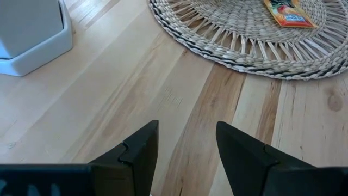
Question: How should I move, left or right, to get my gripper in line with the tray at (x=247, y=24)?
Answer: Hmm, right.

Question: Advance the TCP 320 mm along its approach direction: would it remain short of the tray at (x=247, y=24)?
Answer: No

